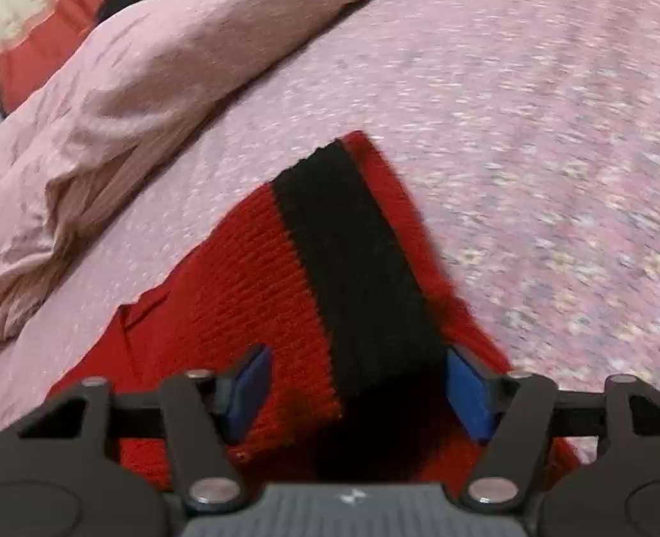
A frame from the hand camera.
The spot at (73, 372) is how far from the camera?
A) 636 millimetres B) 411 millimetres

B

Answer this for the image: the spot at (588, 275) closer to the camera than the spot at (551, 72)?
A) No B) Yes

B

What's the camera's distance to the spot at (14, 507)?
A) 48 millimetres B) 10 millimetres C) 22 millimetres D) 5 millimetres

A

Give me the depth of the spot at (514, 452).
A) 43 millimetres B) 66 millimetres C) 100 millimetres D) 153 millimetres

B

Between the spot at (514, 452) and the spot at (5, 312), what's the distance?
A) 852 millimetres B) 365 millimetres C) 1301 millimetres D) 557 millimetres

A

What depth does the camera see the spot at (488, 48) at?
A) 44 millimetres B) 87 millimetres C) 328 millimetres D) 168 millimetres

C

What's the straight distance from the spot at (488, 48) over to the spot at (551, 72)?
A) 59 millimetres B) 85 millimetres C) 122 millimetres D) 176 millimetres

B

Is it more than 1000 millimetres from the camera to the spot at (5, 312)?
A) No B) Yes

A

